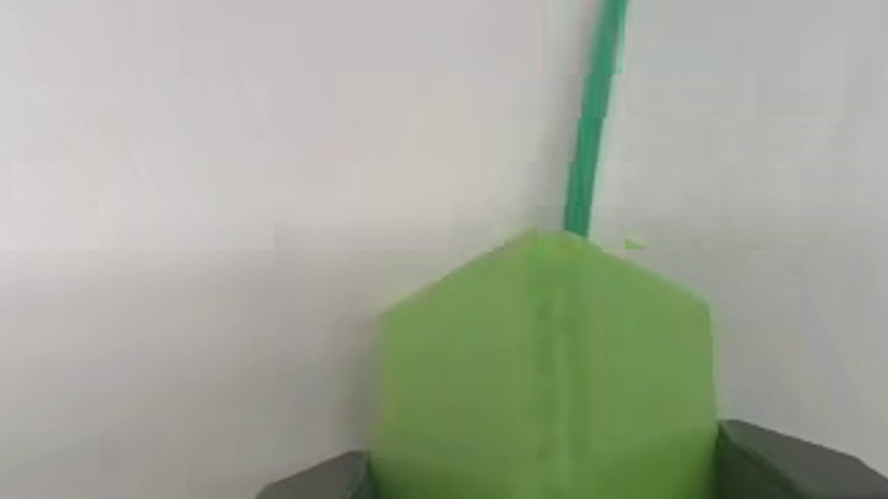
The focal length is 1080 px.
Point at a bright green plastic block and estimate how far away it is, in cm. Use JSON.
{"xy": [544, 379], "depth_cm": 8.3}
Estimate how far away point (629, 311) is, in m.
0.09
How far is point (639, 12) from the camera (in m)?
0.11
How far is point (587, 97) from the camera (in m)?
0.10
